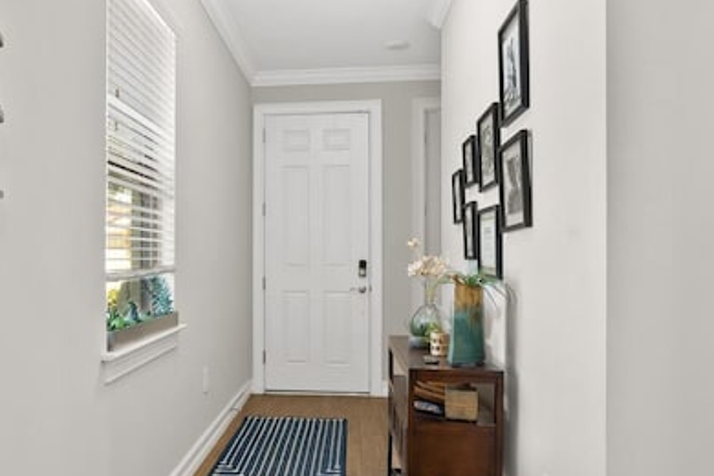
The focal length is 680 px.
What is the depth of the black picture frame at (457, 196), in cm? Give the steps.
Opposite edges: (458, 169), (458, 224)
Real span: about 30.1 cm
Span in pixels = 224 - 169 = 55 px
Distance from the camera = focal length * real span / span in pixels = 680 * 30.1 / 55 = 372.1 cm
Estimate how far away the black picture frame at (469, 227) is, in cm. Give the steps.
Opposite edges: (471, 201), (469, 261)
Real span: about 28.6 cm
Span in pixels = sqrt((471 - 469)^2 + (261 - 201)^2) = 60 px
Distance from the camera = focal length * real span / span in pixels = 680 * 28.6 / 60 = 324.1 cm
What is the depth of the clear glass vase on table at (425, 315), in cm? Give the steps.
Opposite edges: (438, 285), (413, 345)
Real span: about 28.6 cm
Span in pixels = sqrt((438 - 413)^2 + (345 - 285)^2) = 65 px
Distance from the camera = focal length * real span / span in pixels = 680 * 28.6 / 65 = 299.2 cm
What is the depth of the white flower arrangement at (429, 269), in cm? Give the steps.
Opposite edges: (407, 242), (452, 274)
Real span: about 23.4 cm
Span in pixels = sqrt((452 - 407)^2 + (274 - 242)^2) = 55 px
Distance from the camera = focal length * real span / span in pixels = 680 * 23.4 / 55 = 289.3 cm
